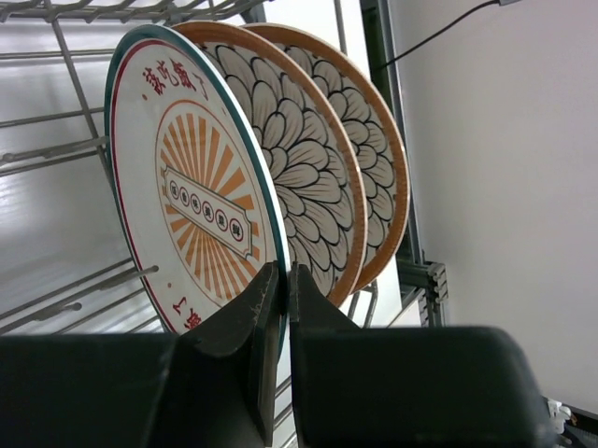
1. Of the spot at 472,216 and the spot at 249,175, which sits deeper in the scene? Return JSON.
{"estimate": "spot at 472,216"}
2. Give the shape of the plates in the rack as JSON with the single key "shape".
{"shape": "round"}
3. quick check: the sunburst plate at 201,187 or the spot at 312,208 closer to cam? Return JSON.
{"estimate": "sunburst plate at 201,187"}
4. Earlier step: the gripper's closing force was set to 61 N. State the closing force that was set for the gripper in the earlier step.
61 N
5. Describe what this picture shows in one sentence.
A black gripper is at a patterned plate standing in a metal wire rack, with two brown-rimmed plates with petal-like patterns behind it.
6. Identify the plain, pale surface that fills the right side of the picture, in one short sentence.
It looks like a plain, light grey wall.
